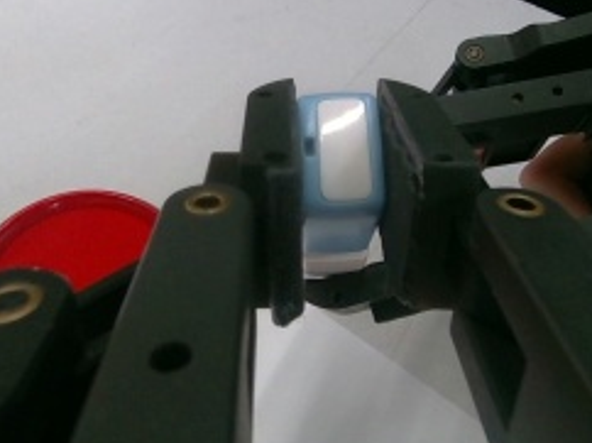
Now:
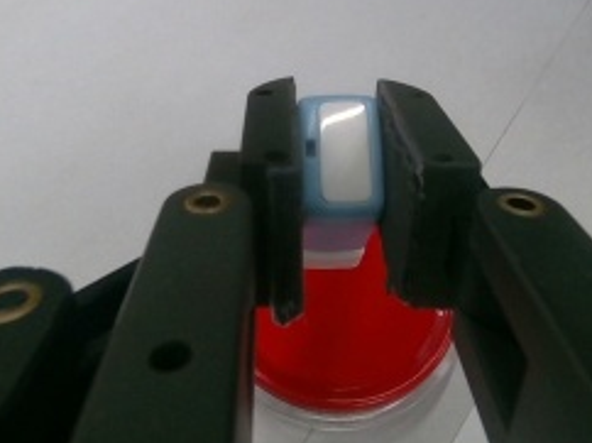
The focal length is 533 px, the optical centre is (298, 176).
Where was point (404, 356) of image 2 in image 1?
hidden
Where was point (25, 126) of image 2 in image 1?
out of view
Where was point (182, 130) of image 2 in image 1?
out of view
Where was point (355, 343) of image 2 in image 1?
hidden
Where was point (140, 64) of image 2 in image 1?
out of view
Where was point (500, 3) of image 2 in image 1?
[290, 68]
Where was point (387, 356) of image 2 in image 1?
hidden
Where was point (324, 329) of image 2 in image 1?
hidden
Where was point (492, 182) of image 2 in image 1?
hidden
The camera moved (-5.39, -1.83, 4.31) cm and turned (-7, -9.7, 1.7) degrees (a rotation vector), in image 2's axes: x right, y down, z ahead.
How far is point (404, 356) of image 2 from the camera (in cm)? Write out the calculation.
Match in image 1: hidden, so can't triangulate
Depth ≈ 15.0 cm
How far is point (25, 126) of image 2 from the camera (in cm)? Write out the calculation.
Match in image 1: out of view, so can't triangulate
Depth ≈ 20.5 cm
